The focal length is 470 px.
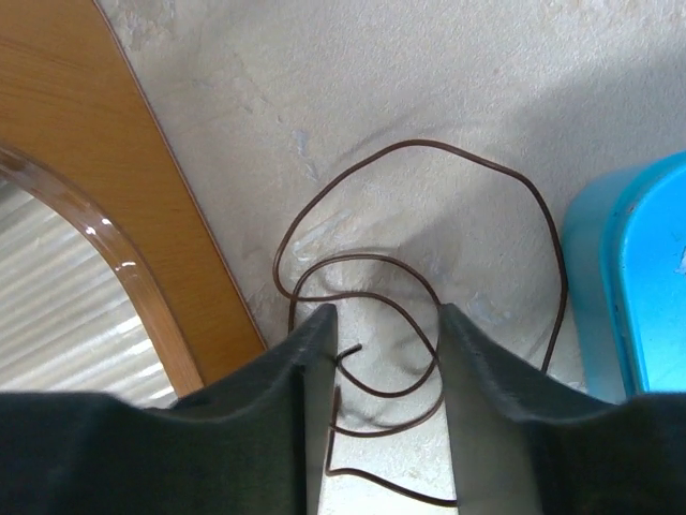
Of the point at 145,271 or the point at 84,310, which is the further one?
the point at 84,310

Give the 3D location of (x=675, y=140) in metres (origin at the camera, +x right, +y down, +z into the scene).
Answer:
(0.102, -0.036, 0.132)

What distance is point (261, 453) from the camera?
62 millimetres

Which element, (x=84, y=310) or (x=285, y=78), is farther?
(x=84, y=310)

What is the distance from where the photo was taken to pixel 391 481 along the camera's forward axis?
0.171 metres

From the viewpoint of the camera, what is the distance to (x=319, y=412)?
0.109 meters

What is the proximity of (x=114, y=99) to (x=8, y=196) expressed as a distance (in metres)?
0.076

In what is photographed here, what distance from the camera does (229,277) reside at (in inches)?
7.02

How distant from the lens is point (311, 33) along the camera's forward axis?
0.163m

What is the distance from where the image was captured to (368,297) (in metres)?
0.166

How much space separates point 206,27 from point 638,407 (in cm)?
18.4

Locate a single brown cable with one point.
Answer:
[431,143]

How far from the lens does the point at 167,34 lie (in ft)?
0.585

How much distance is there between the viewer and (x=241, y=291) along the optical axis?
0.591 ft

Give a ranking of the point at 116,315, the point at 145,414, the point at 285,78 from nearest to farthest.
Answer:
the point at 145,414, the point at 285,78, the point at 116,315

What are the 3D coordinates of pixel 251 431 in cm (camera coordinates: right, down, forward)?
(-1.1, 2.2, 5.9)

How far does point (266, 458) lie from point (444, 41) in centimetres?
13.7

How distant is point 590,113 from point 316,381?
116 millimetres
